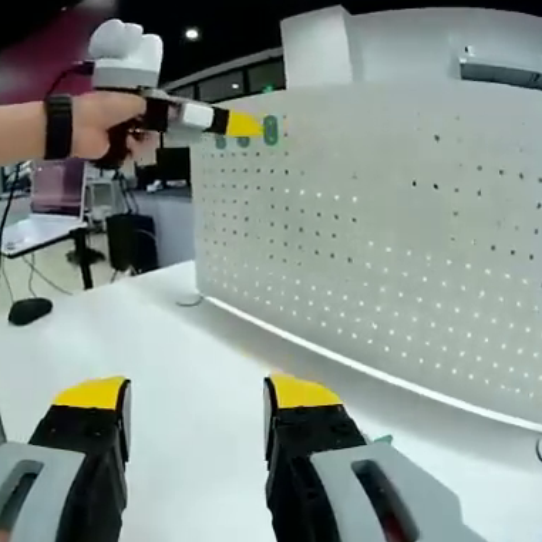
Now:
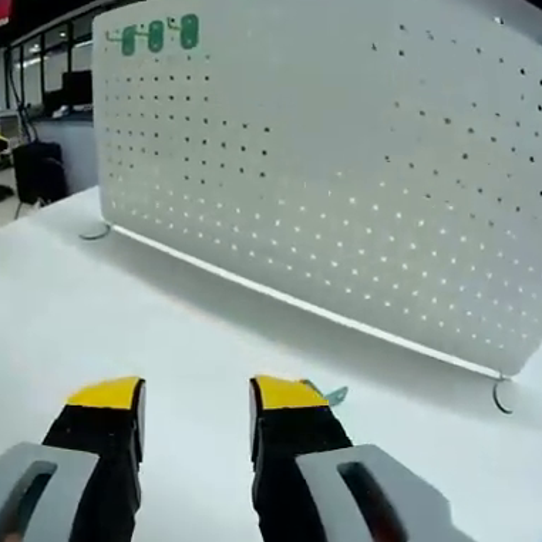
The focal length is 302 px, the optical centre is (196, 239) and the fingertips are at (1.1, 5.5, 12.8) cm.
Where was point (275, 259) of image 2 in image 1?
[343, 329]
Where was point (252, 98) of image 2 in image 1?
[325, 189]
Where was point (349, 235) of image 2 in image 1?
[403, 305]
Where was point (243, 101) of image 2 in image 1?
[318, 191]
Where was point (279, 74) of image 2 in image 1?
[345, 168]
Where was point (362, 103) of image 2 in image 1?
[414, 188]
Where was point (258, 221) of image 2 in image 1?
[329, 296]
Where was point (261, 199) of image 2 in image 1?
[331, 276]
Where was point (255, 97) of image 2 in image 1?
[327, 188]
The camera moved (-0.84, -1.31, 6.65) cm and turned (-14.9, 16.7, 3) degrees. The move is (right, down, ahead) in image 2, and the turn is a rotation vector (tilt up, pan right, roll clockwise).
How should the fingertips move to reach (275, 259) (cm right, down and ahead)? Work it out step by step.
Match in image 1: (343, 329)
Lens distortion: too large to triangulate
Depth ~ 35.8 cm
Right of the camera ~ 9.5 cm
Down from the camera ~ 2.5 cm
From the fingertips = (right, down, depth) - fingertips = (9.5, 2.5, 35.8) - (1.1, 5.5, 12.8) = (8.4, -3.0, 23.0) cm
Is that point where the fingertips would close? no
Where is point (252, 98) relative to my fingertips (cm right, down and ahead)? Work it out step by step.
Match in image 1: (325, 189)
Lens distortion: too large to triangulate
Depth ~ 29.1 cm
Right of the camera ~ 5.9 cm
Down from the camera ~ -14.9 cm
From the fingertips = (right, down, depth) - fingertips = (5.9, -14.9, 29.1) - (1.1, 5.5, 12.8) = (4.8, -20.4, 16.3) cm
Is that point where the fingertips would close? no
